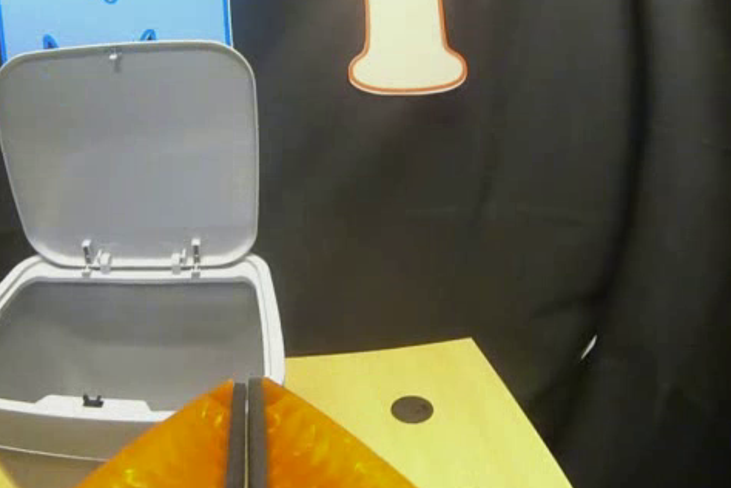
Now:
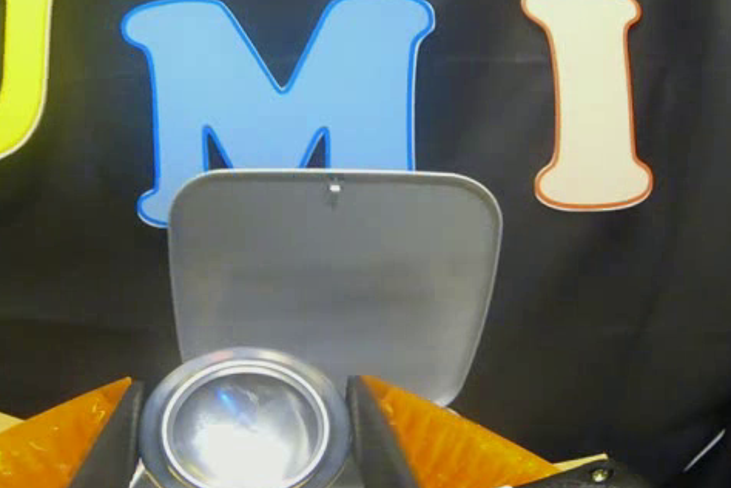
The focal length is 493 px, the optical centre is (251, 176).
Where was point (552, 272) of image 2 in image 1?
[374, 152]
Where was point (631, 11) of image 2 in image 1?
out of view
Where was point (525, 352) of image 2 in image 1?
[356, 230]
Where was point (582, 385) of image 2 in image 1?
[421, 263]
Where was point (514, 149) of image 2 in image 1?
[328, 41]
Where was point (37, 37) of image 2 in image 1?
out of view
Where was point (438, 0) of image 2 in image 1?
out of view
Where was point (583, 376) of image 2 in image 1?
[421, 254]
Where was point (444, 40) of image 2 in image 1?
out of view
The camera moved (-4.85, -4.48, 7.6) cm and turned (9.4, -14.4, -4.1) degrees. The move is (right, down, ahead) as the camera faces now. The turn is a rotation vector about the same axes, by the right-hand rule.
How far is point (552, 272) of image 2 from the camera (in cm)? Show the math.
Same point in image 1: (374, 152)
Lens distortion: too large to triangulate
Depth ~ 49.8 cm
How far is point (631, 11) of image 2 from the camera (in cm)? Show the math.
Same point in image 1: out of view, so can't triangulate
Depth ~ 44.7 cm
